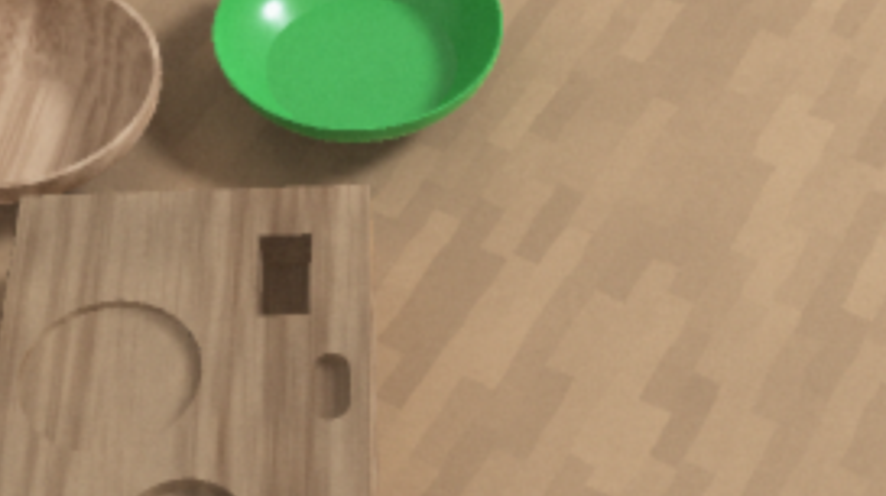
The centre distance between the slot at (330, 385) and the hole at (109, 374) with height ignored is 6.5 cm.
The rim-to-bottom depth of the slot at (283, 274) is 1.6 cm.
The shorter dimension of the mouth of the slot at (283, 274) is 1.7 cm.
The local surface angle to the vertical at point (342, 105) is 90°.
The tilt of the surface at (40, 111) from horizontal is 0°.
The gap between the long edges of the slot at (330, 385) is 1.1 cm.
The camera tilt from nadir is 39°.
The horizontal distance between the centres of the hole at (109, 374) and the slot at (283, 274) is 6.1 cm.
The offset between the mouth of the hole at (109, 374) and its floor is 0.3 cm.
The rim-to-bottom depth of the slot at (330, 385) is 0.4 cm.
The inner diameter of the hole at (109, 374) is 5.4 cm.
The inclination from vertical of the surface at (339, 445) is 90°.
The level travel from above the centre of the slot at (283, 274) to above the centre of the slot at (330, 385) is 4.5 cm.
